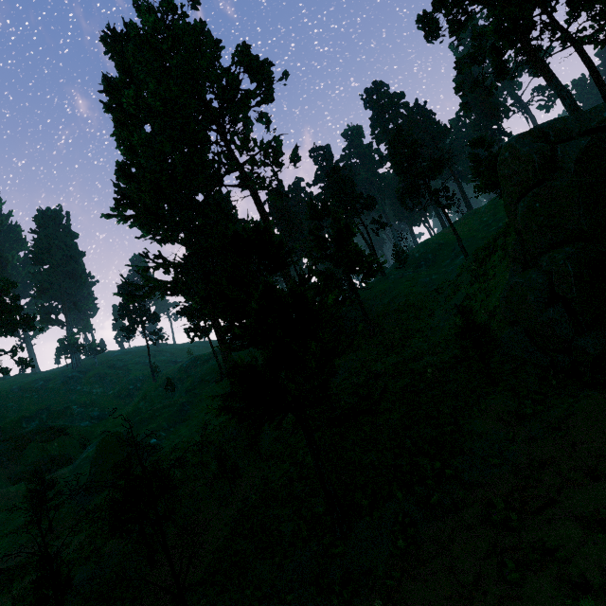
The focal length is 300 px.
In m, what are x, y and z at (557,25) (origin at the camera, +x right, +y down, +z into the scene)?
(25.63, -28.02, 30.55)

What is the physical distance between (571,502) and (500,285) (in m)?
14.1

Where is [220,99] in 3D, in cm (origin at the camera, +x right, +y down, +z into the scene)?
(-1057, -2591, 3866)

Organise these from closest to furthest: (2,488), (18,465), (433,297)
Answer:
1. (433,297)
2. (2,488)
3. (18,465)

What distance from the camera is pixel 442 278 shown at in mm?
37125

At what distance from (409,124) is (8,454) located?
3769 inches

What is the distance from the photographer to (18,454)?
46.6m

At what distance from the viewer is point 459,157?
76625 mm

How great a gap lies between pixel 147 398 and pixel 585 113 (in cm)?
7227

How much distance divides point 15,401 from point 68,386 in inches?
376

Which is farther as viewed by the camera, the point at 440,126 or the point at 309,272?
the point at 440,126

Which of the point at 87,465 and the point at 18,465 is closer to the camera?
the point at 87,465

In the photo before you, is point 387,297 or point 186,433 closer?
point 186,433

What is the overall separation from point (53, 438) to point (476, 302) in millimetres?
65419

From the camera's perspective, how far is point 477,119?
71438 millimetres

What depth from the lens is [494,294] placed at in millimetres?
19234

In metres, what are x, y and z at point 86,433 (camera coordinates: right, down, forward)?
(-39.76, 23.93, 55.69)

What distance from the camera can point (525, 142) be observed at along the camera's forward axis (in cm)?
1507

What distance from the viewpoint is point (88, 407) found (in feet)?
209

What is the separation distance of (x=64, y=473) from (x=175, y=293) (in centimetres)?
2620

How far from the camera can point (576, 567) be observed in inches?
241

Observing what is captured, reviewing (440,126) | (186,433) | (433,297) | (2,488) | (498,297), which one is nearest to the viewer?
(498,297)

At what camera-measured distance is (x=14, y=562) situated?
24.1 m
